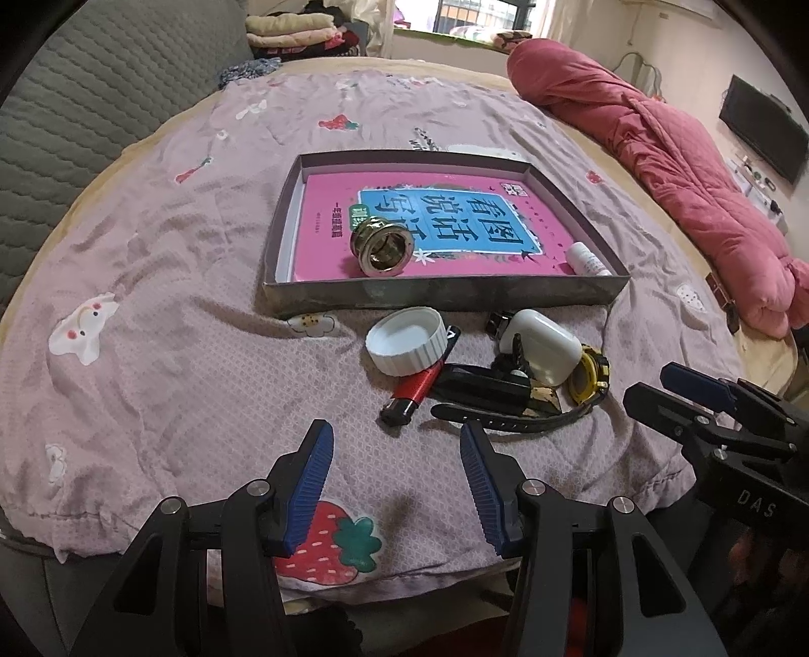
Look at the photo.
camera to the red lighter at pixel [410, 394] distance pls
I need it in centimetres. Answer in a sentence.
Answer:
The distance from the camera to the red lighter at pixel [410, 394] is 17.8cm.
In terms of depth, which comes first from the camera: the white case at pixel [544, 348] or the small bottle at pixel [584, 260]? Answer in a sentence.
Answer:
When the white case at pixel [544, 348] and the small bottle at pixel [584, 260] are compared by distance to the camera, the closer is the white case.
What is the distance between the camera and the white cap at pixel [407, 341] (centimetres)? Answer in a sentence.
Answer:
Along the camera's viewing axis, the white cap at pixel [407, 341] is 19.3cm out.
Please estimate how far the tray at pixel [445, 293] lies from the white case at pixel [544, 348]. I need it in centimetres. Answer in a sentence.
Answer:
A string stretched from the tray at pixel [445, 293] to the white case at pixel [544, 348] would measure 8.0cm.
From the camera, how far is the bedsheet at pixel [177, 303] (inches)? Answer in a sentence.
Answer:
Measured from the camera, the bedsheet at pixel [177, 303] is 7.5in away.
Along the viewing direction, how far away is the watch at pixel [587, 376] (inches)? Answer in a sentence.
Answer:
The watch at pixel [587, 376] has a depth from the camera of 7.6in.
